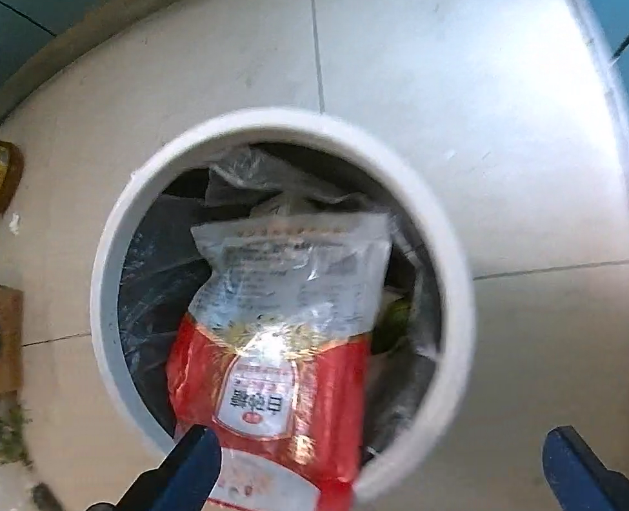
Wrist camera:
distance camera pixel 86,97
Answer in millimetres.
614 millimetres
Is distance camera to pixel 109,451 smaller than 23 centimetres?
Nope
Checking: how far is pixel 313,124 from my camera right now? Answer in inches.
7.7 inches
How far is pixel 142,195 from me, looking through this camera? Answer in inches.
9.0 inches
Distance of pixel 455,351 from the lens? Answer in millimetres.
176 millimetres
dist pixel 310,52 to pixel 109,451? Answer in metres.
0.673 metres
